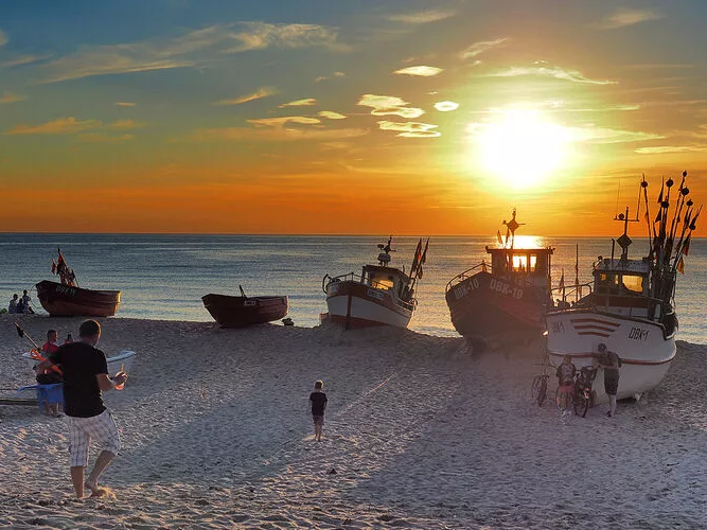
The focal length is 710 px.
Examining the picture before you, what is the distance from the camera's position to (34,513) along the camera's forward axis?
8005mm

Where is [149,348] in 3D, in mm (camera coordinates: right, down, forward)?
(-7988, 3270, 27837)

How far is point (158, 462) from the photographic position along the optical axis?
13.1m

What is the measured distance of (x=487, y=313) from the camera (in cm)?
2616

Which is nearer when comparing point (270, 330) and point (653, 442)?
point (653, 442)

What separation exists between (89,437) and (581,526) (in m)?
6.62

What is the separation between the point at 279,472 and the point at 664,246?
56.0 ft

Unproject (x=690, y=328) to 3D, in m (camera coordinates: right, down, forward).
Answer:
(23.52, 4.41, 49.52)

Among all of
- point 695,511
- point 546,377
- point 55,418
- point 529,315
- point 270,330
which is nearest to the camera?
point 695,511

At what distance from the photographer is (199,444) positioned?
14669 mm

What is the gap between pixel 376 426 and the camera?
1661cm

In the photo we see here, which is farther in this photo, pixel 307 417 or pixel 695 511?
pixel 307 417

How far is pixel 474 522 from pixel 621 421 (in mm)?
8920

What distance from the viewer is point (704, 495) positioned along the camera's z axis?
11.5 metres

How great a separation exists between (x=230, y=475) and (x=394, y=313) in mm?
18504

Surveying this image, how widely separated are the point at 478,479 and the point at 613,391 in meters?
7.05

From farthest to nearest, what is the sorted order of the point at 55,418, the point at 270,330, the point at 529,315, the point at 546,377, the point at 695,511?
the point at 270,330 > the point at 529,315 > the point at 546,377 > the point at 55,418 > the point at 695,511

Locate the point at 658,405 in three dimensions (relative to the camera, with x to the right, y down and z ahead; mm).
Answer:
(8284, 3814, 19256)

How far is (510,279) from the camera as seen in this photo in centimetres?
2716

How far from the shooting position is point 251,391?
20.7 m

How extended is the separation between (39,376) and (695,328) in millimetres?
46637

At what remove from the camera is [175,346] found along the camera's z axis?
2821cm

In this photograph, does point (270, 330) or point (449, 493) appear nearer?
point (449, 493)
